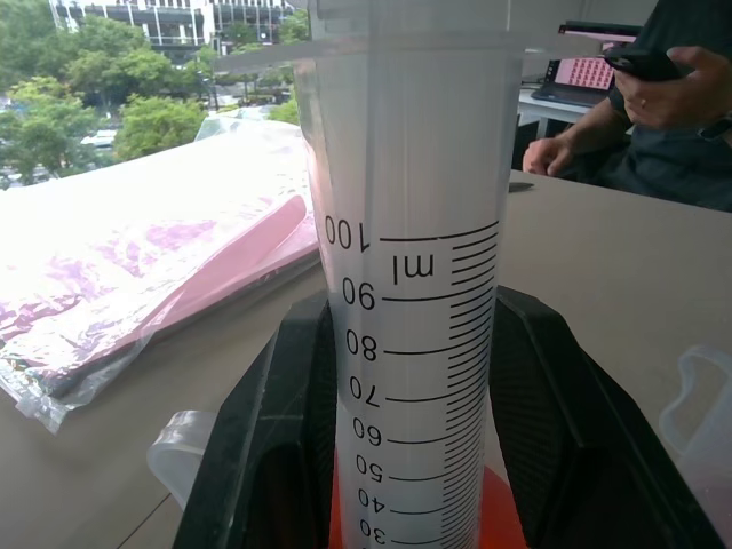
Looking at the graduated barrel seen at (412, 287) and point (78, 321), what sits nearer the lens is the graduated barrel seen at (412, 287).
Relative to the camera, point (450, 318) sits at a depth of 7.4 cm.
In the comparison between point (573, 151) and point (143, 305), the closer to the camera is point (143, 305).
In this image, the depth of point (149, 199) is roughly 37.8 cm.
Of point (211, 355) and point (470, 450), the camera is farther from point (211, 355).
